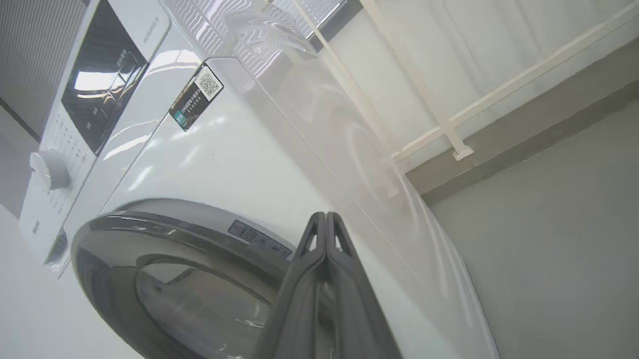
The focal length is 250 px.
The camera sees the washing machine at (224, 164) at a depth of 23 centimetres.
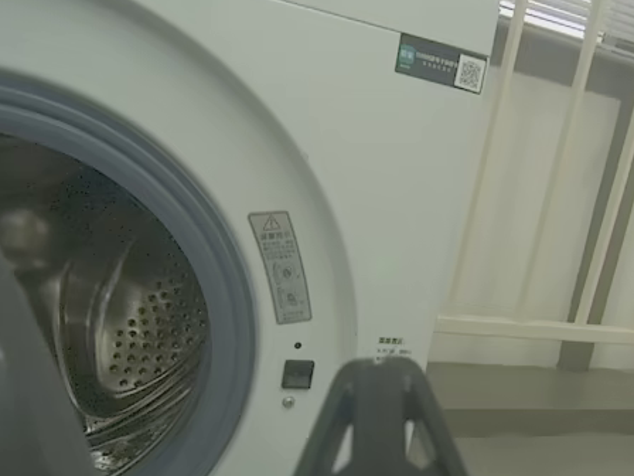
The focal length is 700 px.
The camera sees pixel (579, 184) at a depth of 145 centimetres.
